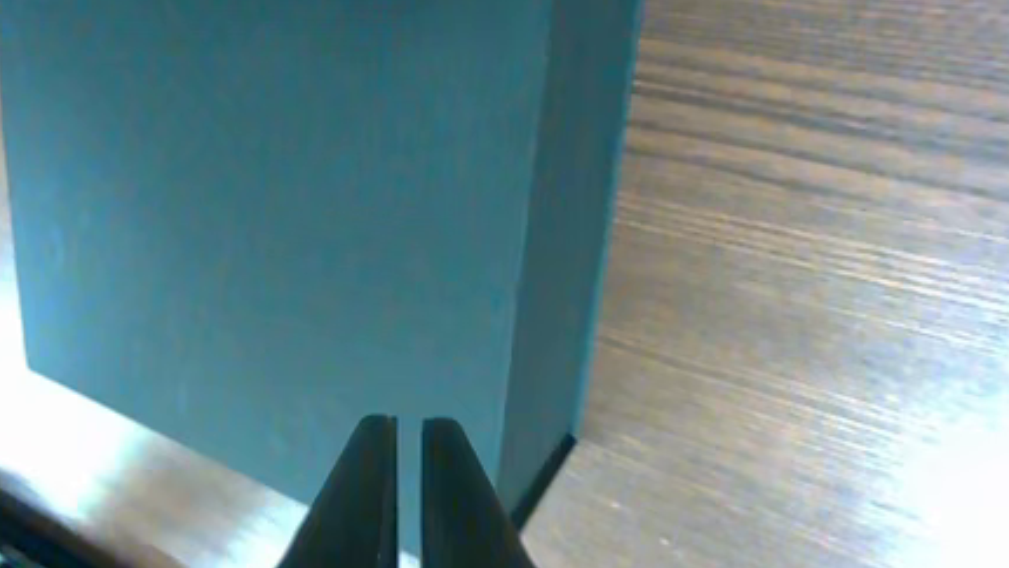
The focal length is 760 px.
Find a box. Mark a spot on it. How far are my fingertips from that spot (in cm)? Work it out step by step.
Where the fingertips would meet: at (407, 455), depth ≈ 9.5 cm
Box: at (313, 76), depth ≈ 20.0 cm
Ahead = object depth - fingertip depth = 20.0 - 9.5 = 10.5 cm
Right of the fingertips ≈ -2.5 cm
Down from the fingertips ≈ -6.1 cm
Straight-line distance = sqrt(ahead^2 + right^2 + down^2) = sqrt(10.5^2 + (-2.5)^2 + (-6.1)^2) = 12.4 cm
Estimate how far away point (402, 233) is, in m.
0.197
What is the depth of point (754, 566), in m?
0.258
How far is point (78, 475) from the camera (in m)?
0.461
